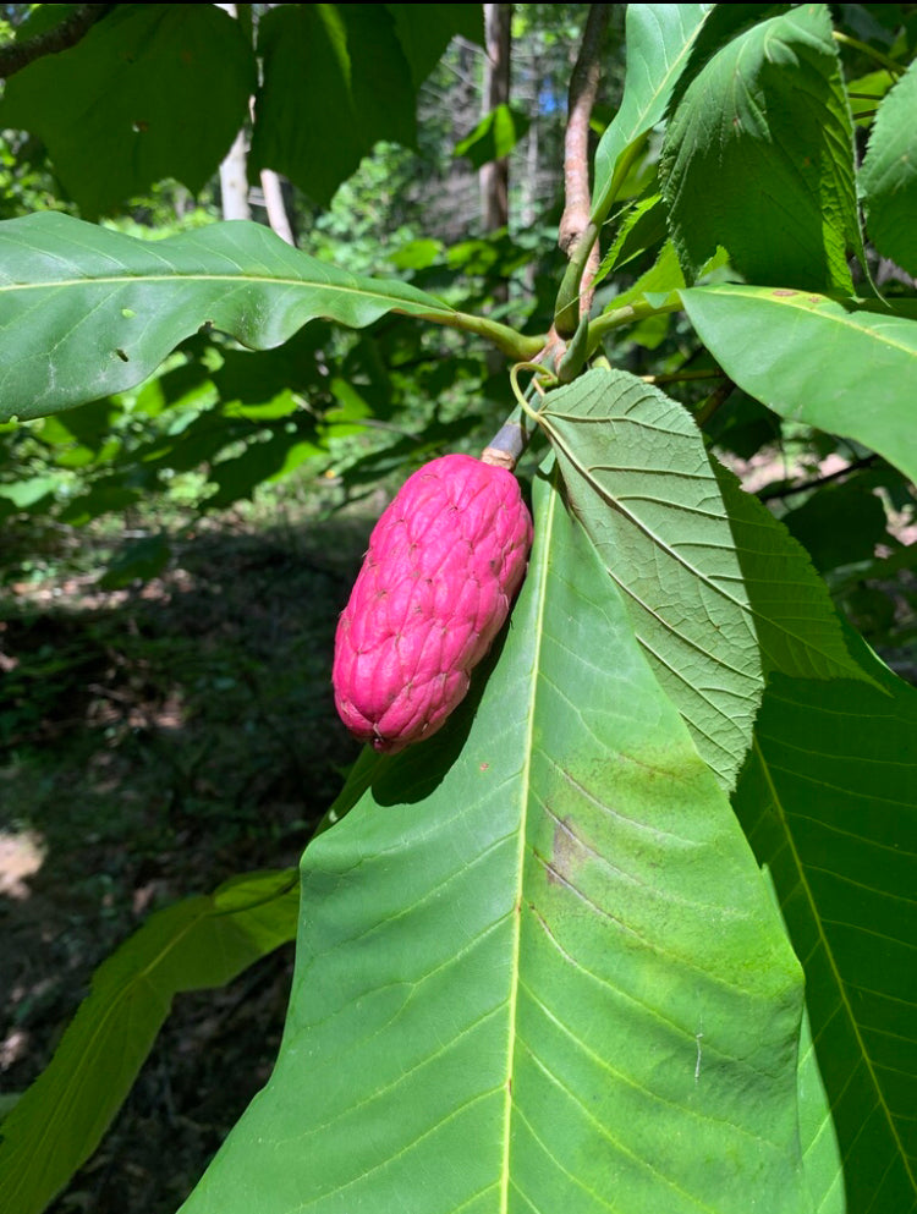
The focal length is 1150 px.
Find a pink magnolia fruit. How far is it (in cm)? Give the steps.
Position in the image: (428, 599)
Edge pixels: (369, 741), (487, 465)
Size in pixels = sqrt((487 - 369)**2 + (741 - 465)**2) = 300 px
True size ~ 9.1 cm
Depth = focal length * true size / size in pixels = 1150 * 9.1 / 300 = 34.9 cm
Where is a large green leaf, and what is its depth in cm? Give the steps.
Position in the image: (688, 560)
Edge pixels: (582, 377), (751, 736)
Size in pixels = sqrt((751 - 582)**2 + (736 - 377)**2) = 397 px
True size ~ 12.2 cm
Depth = focal length * true size / size in pixels = 1150 * 12.2 / 397 = 35.3 cm
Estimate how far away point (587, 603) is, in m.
0.360
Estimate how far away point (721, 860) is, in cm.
32.9
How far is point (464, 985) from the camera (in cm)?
33.5
